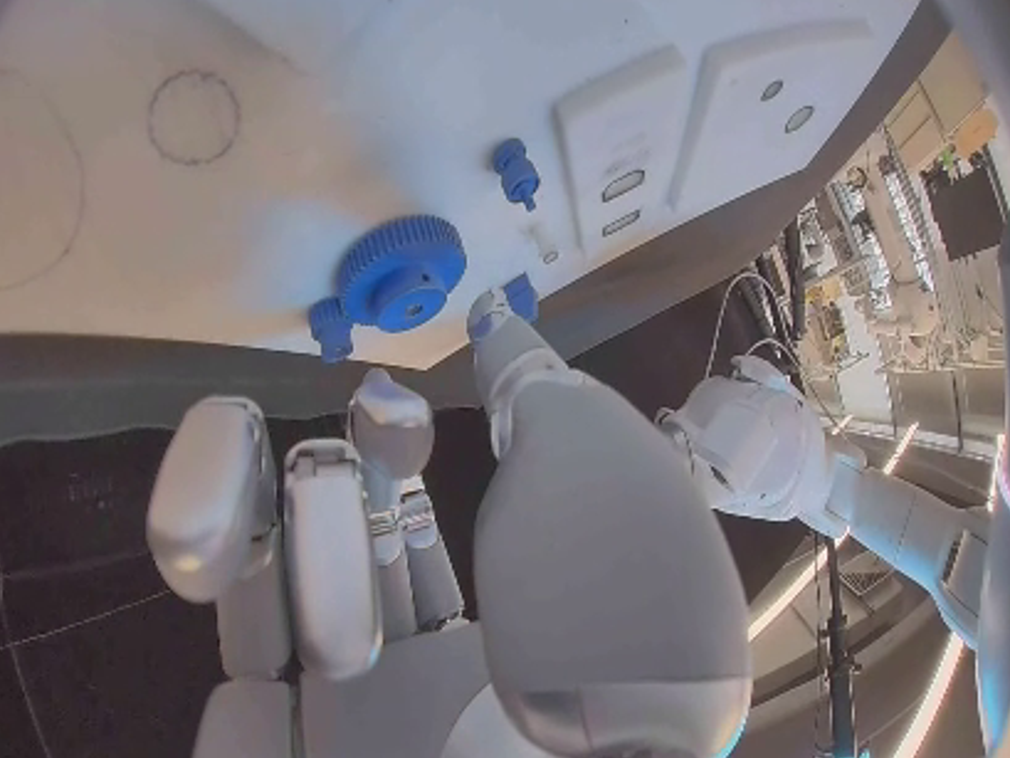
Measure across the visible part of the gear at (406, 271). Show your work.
Physical size ≈ 5.7 cm
Opposite edges: (341, 305), (460, 245)
Size in the image = √((460 − 341)² + (305 − 245)²) = 133 px
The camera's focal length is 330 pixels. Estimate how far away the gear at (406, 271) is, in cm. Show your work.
Depth = focal length × physical size ÷ size in the image = 330 × 5.7 ÷ 133 = 14.1 cm
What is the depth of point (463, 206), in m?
0.131
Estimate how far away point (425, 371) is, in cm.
34.1
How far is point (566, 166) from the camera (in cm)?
12.1
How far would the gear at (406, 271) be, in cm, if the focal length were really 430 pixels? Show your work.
Depth = focal length × physical size ÷ size in the image = 430 × 5.7 ÷ 133 = 18.4 cm
